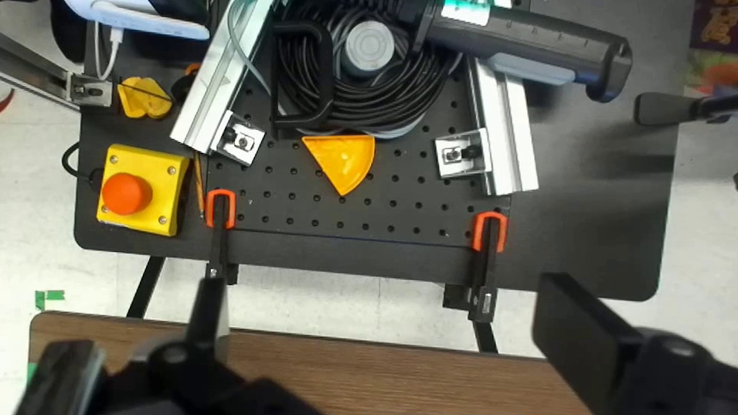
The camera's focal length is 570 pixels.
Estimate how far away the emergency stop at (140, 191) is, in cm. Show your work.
Real size ≈ 8.4 cm
Edges: (134, 229), (149, 149)
Size in the image = √((149 − 134)² + (229 − 149)²) = 81 px
Distance = focal length × real size / size in the image = 570 × 8.4 / 81 = 59.1 cm
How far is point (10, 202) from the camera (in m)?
1.38
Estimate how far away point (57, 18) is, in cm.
120.6
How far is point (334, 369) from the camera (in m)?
0.60
